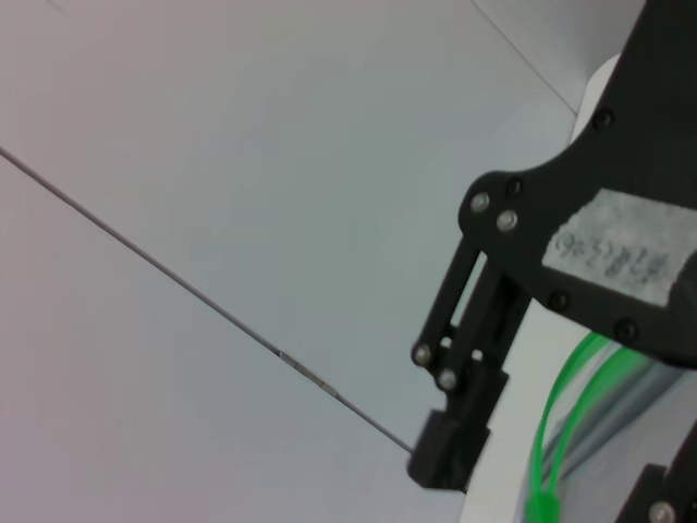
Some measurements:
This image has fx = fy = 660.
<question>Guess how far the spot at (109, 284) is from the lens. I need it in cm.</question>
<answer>35.1</answer>
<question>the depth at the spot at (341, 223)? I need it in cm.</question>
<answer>44.3</answer>
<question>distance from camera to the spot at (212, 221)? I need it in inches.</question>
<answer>15.4</answer>
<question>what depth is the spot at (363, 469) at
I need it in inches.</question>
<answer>16.2</answer>
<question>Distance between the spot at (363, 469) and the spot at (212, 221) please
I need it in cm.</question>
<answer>17.7</answer>
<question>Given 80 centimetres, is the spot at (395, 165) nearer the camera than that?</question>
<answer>yes</answer>
